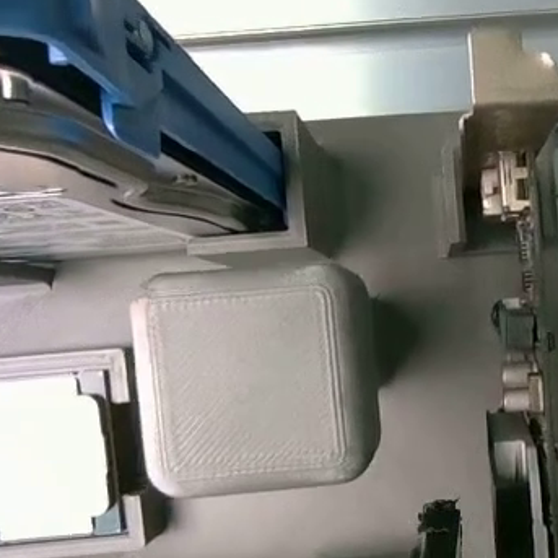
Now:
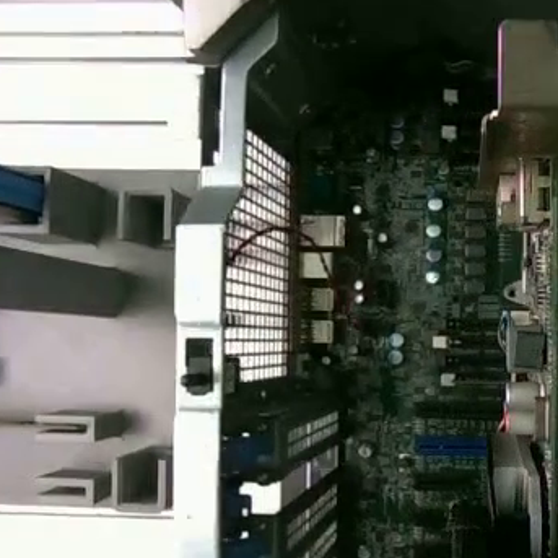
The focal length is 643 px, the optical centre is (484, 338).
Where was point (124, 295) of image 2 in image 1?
[400, 340]
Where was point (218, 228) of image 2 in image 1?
out of view
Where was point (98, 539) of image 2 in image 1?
out of view
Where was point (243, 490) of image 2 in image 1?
out of view
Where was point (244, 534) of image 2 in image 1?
out of view
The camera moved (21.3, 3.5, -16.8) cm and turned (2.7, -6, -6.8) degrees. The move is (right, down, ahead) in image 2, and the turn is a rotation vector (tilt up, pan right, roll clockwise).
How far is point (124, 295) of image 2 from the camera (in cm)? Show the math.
In image 1: (400, 340)
Lens distortion: small
Corrected for the turn = (400, 340) rotated by (-2.7, 6, 6.8) degrees = (466, 364)
Disparity in x = 466 - 124 = 342 px
Pixels from centre = 466 - 484 = -18 px
Depth = (focal length * move right - pixels from centre * move ahead) / disparity = (643 * 21.3 - (-18) * (-16.8)) / 342 = (13695.9 - 302.4) / 342 = 13393.5 / 342 = 39.2 cm
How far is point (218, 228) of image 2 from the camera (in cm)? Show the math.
In image 1: out of view, so can't triangulate
Depth: about 22.0 cm
